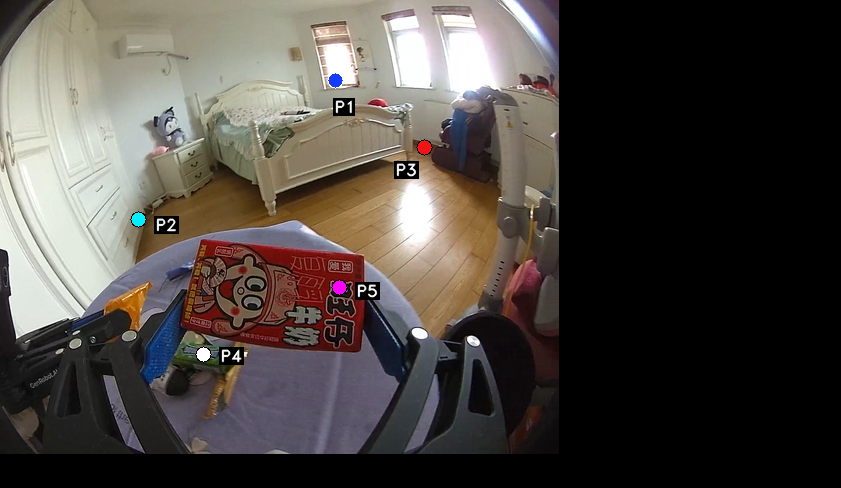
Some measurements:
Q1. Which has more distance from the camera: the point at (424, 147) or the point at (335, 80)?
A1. the point at (335, 80)

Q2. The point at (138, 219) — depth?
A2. 1.83 metres

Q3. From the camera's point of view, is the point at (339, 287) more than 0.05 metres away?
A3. yes

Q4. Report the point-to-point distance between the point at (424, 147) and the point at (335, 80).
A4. 1.93 metres

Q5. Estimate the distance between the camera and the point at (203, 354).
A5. 0.19 metres

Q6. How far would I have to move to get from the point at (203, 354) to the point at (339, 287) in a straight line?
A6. 0.18 metres

